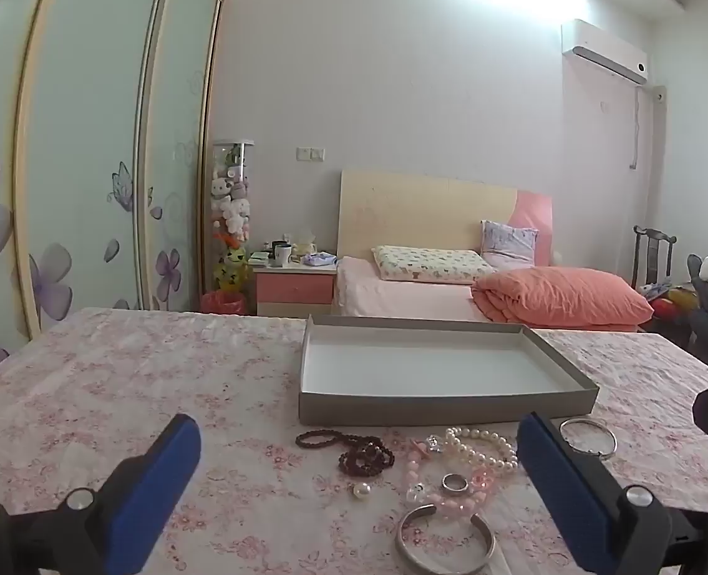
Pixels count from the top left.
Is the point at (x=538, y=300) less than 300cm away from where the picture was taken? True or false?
True
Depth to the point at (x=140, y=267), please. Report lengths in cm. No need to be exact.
It's 149cm away.
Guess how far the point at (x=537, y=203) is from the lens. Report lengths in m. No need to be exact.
2.40m.
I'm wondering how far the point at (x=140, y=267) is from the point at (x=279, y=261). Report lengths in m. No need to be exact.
About 0.83m.
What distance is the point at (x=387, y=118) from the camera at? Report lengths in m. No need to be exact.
2.25m, roughly.
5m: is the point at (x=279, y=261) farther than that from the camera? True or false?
False
